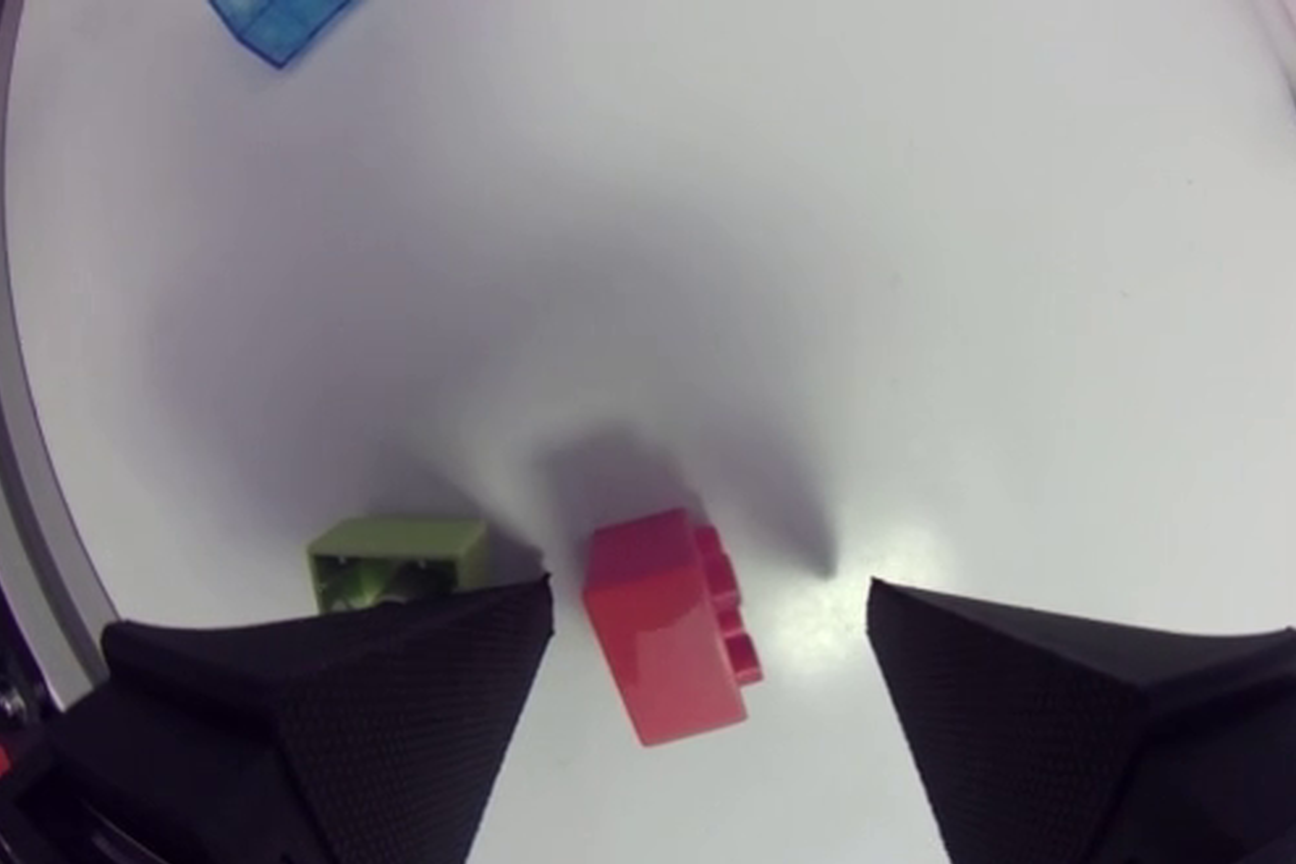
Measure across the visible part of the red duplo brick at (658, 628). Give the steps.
Real span: about 1.8 cm
Endpoints: (601, 643), (716, 614)
Span in pixels = sqrt((716 - 601)^2 + (643 - 614)^2) = 119 px
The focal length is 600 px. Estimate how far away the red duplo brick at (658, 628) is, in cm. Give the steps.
Distance = focal length * real span / span in pixels = 600 * 1.8 / 119 = 9.1 cm
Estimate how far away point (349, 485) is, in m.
0.11
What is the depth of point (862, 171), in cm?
11.2
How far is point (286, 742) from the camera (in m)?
0.04
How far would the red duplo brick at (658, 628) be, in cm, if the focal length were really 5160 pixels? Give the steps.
Distance = focal length * real span / span in pixels = 5160 * 1.8 / 119 = 78.1 cm
